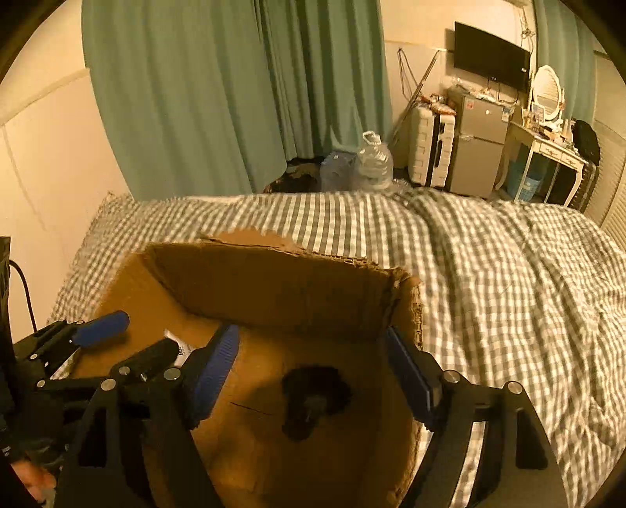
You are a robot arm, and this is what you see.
From where the picture was taken, point (387, 111) is about 160.7 cm away.
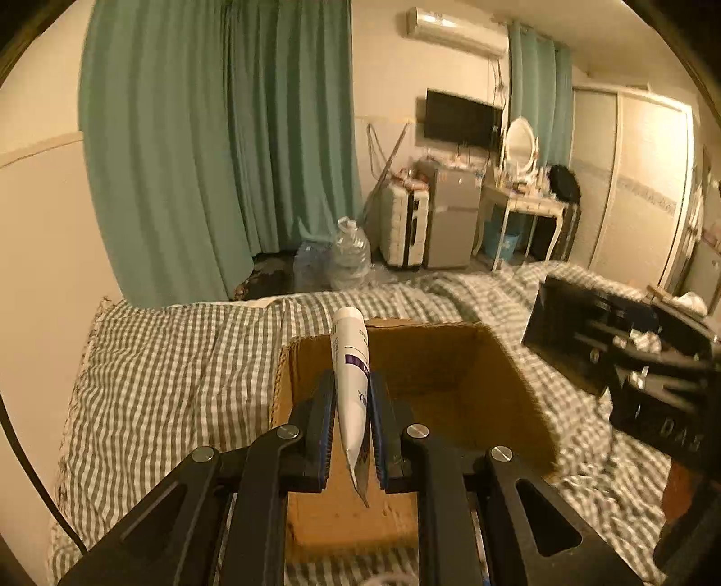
From where the picture was taken, point (285, 390) is about 28.9 cm away.
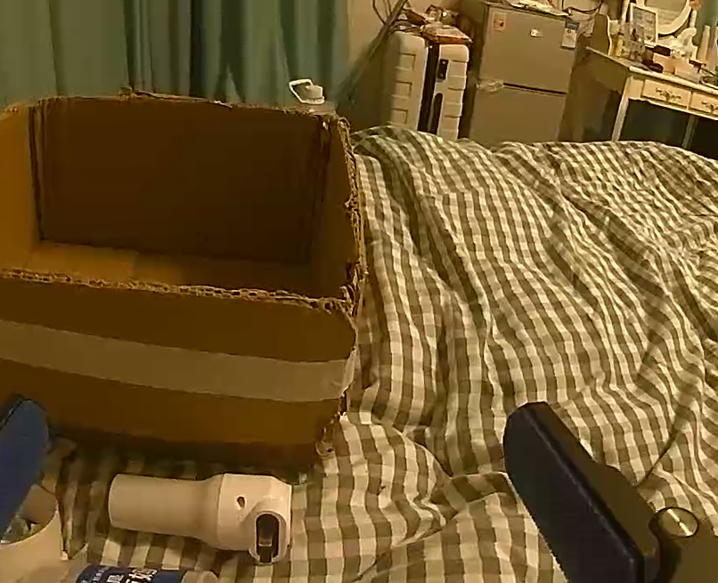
From where the picture was taken, point (640, 236) is about 55.9 cm away.
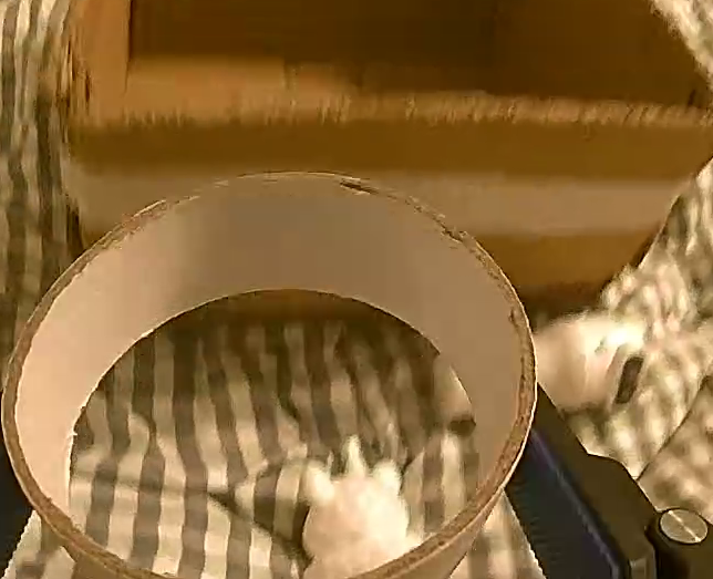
From where the picture was taken, point (323, 6) is about 42.3 cm away.
